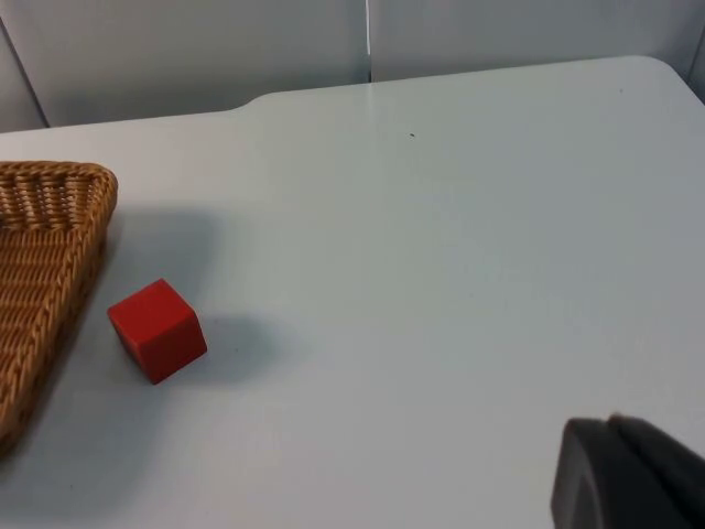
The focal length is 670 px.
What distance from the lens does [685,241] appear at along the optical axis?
597mm

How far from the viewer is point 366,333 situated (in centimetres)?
54.5

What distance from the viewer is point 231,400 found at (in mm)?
508

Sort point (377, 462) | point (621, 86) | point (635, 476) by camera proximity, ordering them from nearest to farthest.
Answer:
point (635, 476)
point (377, 462)
point (621, 86)

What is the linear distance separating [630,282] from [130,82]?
607mm

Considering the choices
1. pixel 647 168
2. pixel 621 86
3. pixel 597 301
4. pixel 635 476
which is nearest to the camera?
pixel 635 476

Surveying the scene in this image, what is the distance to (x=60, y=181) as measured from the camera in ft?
2.04

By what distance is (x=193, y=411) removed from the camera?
0.50m

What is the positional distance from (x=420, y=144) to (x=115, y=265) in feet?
1.10

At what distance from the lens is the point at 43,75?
0.80 metres

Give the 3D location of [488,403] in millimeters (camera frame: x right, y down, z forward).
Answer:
(100, 88, 492)

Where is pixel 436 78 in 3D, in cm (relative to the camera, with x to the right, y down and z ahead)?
(10.3, -24.7, 81.3)

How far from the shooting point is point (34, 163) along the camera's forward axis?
628 millimetres

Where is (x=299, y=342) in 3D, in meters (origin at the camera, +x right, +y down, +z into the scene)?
(-0.042, 0.047, 0.542)

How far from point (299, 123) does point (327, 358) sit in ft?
1.11

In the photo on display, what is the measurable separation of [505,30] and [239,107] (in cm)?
32.6

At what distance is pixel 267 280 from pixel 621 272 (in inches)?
12.01

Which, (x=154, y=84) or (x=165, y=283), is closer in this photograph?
(x=165, y=283)

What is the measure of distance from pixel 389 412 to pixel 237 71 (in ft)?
1.65

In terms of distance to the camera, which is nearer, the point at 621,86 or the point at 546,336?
the point at 546,336

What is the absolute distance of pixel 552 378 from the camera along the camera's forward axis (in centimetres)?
50.4

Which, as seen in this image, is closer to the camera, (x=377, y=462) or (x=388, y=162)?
(x=377, y=462)

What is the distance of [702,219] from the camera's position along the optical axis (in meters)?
0.61
